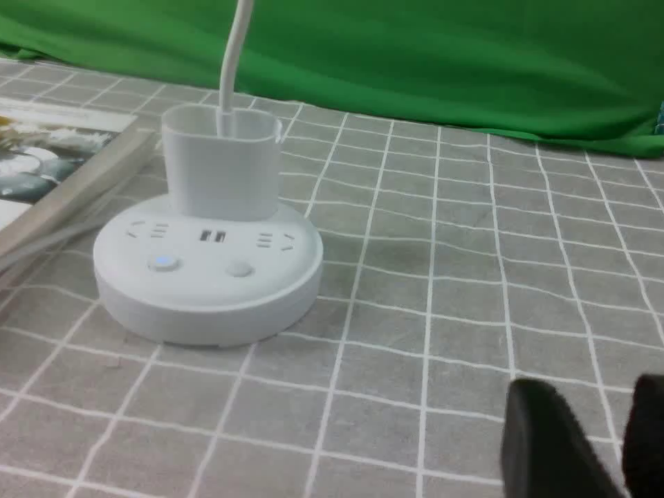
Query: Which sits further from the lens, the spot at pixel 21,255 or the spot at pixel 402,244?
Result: spot at pixel 402,244
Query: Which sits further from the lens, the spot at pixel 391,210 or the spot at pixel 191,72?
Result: spot at pixel 191,72
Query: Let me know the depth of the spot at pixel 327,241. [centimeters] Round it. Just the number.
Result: 44
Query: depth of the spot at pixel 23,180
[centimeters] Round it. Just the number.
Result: 40
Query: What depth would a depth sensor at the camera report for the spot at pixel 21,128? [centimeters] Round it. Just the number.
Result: 46
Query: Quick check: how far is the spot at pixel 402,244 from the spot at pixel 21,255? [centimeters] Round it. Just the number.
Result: 24
